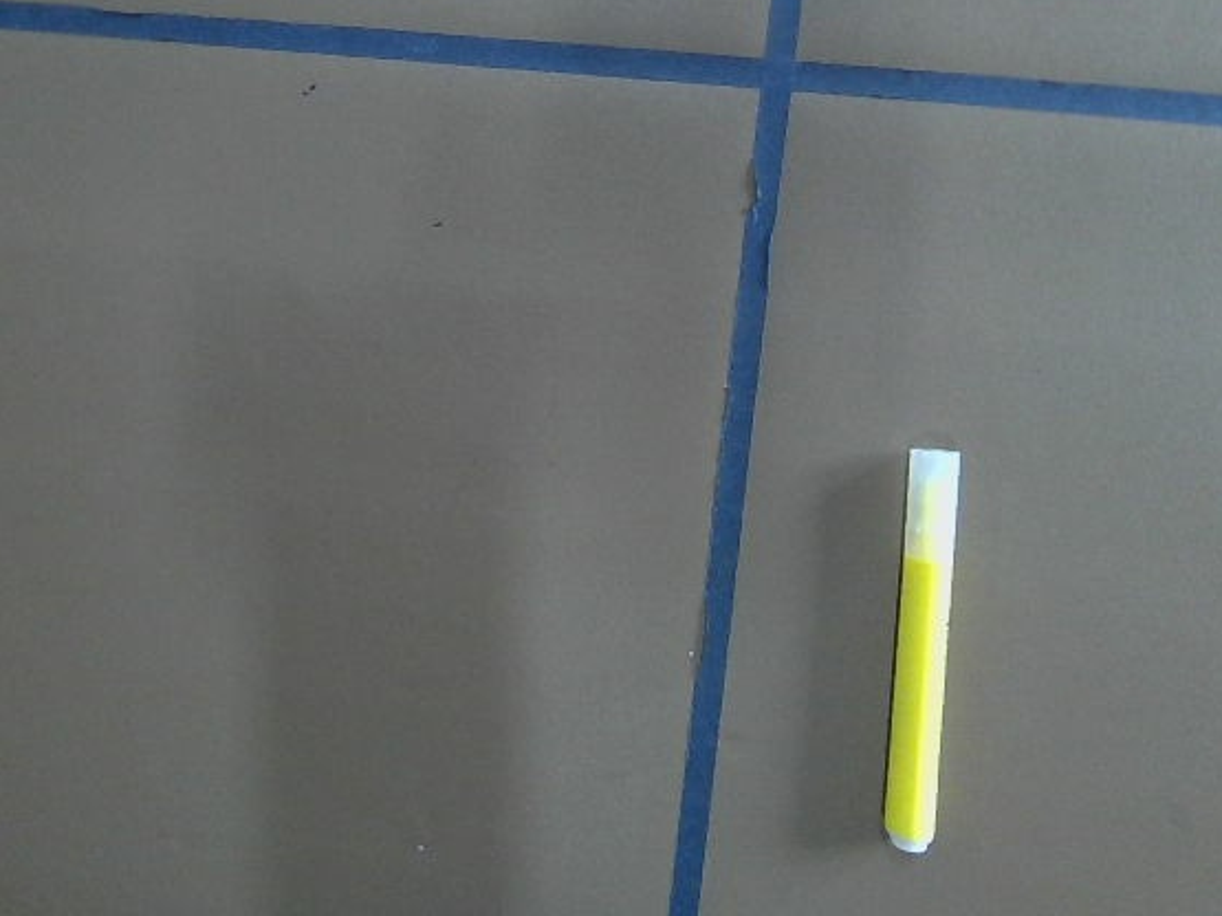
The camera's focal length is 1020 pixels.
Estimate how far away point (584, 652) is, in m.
0.352
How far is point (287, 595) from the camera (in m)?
0.359
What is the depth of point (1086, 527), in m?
0.338
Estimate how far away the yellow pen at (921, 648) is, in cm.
33.7
